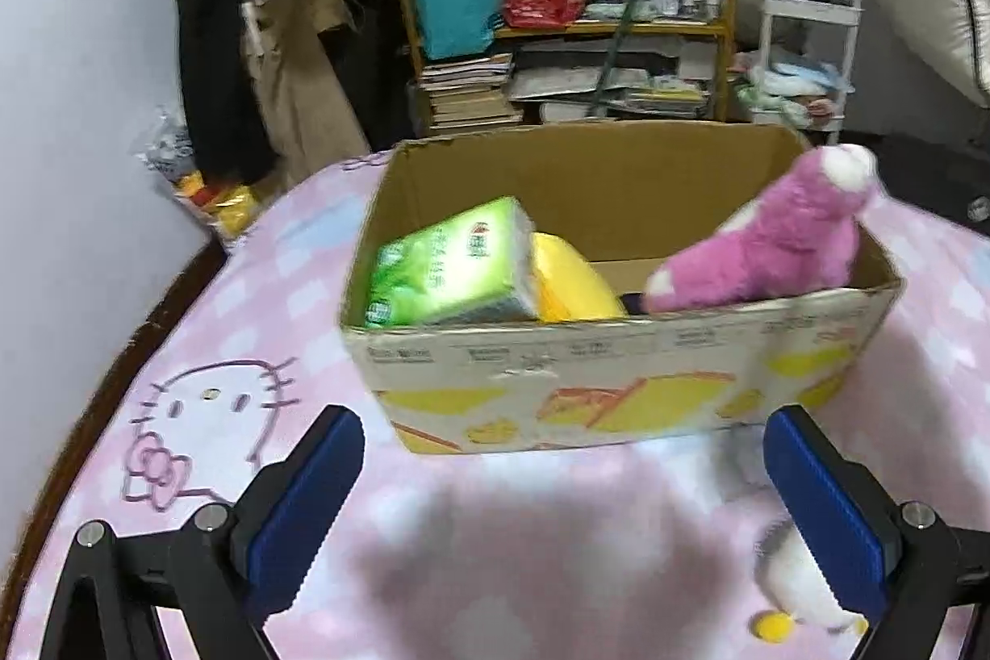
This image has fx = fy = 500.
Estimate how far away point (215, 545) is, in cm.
5.6
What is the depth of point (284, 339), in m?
0.322
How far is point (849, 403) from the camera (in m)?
0.261
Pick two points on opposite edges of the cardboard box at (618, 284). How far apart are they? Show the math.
True span ~ 17.8 cm
Opposite edges: (599, 122), (637, 439)
Apparent span = sqrt((637 - 599)**2 + (439 - 122)**2) = 319 px
